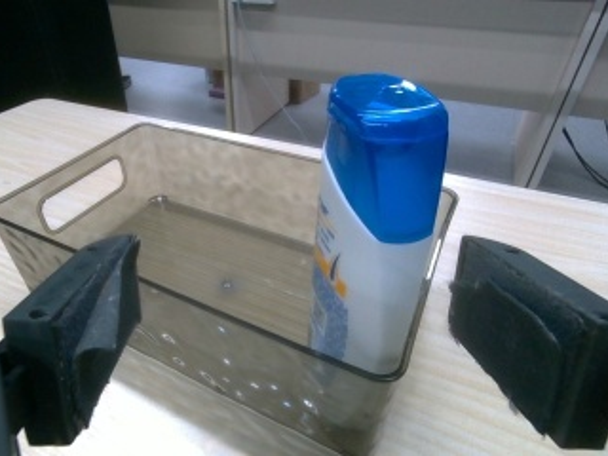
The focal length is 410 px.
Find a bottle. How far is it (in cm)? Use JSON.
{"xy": [382, 160], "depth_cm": 12.2}
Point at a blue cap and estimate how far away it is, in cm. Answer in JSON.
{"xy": [388, 126], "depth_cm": 11.9}
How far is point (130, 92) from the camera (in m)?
2.462
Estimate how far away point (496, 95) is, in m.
1.275
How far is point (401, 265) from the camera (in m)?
0.134
